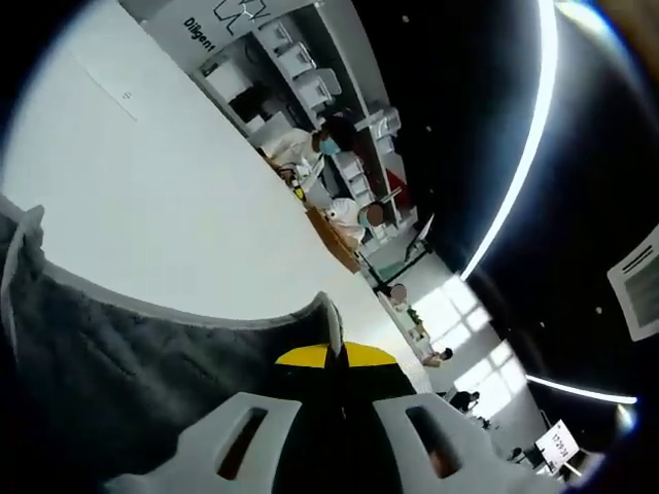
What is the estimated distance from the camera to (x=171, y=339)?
0.07m

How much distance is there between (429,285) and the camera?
515.9 centimetres

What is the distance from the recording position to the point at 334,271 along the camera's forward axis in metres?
0.68

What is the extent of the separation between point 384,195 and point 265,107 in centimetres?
233.5

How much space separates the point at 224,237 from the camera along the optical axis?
20.2 centimetres

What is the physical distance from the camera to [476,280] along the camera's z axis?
4358 millimetres

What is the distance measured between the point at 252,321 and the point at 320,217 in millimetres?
832

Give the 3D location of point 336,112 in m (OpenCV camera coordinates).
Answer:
(0.040, -1.769, 2.496)

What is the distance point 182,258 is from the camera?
12.6cm

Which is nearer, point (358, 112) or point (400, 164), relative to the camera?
point (358, 112)

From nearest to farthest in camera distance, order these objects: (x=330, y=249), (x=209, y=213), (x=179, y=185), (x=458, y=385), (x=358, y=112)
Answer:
1. (x=179, y=185)
2. (x=209, y=213)
3. (x=330, y=249)
4. (x=358, y=112)
5. (x=458, y=385)

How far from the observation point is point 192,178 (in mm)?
199

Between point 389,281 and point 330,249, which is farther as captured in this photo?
point 389,281

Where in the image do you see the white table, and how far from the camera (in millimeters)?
(154, 196), 125 millimeters

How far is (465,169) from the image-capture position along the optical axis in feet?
8.33

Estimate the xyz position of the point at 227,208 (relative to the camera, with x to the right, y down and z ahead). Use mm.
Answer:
(-133, -48, 247)

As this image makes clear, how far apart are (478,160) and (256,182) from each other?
2839 millimetres

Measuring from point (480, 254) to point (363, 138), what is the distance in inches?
108.99
